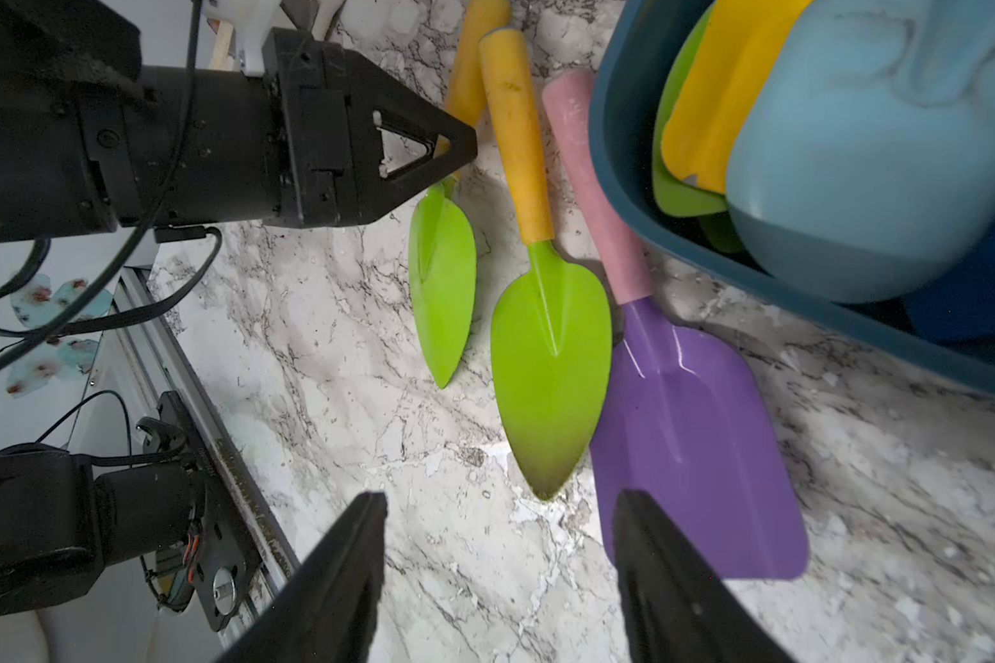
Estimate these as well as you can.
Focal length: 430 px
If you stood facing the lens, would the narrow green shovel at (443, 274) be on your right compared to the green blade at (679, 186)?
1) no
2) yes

2) yes

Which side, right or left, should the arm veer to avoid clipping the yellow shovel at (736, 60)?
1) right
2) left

2) left

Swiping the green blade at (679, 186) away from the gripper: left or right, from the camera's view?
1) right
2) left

1) right

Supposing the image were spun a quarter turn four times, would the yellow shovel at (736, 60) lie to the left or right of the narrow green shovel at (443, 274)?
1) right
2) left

1) right

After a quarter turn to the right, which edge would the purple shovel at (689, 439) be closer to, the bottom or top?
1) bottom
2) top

1) bottom

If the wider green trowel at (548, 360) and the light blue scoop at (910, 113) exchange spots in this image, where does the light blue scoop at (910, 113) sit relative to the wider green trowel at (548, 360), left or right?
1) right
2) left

2) left

